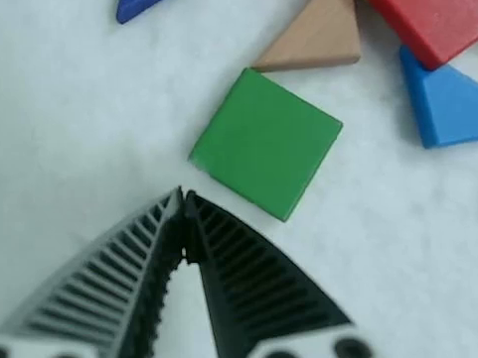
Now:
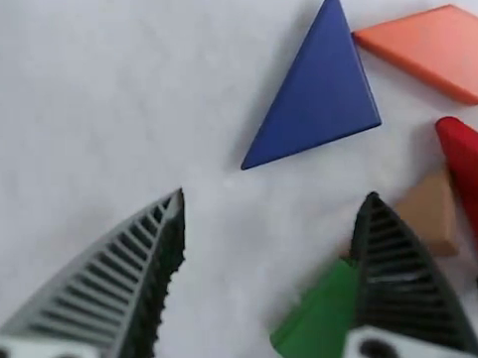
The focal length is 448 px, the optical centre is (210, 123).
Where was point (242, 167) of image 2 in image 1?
[120, 21]
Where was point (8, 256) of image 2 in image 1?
out of view
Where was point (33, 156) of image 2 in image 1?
out of view
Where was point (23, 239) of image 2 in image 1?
out of view
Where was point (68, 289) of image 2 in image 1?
on the gripper
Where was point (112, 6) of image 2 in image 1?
out of view
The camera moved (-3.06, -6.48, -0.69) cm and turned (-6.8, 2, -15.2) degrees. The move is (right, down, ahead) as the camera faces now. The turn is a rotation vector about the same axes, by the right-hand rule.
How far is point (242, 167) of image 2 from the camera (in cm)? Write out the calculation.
Same point in image 1: (120, 21)
Lens distortion: small
Without the rotation = (120, 21) rotated by (6.8, -2, 15.2) degrees = (139, -60)
Shift in y = -60 - 167 = -227 px
Pixels from centre = -60 - 123 = -183 px
Depth = (focal length * move down - pixels from centre * move ahead) / shift = (448 * (-6.48) - (-183) * (-0.69)) / (-227) = (-2903.04 - 126.27) / (-227) = -3029.31 / (-227) = 13.3 cm
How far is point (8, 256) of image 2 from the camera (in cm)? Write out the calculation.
Same point in image 1: out of view, so can't triangulate
Estimated depth ~ 14.0 cm
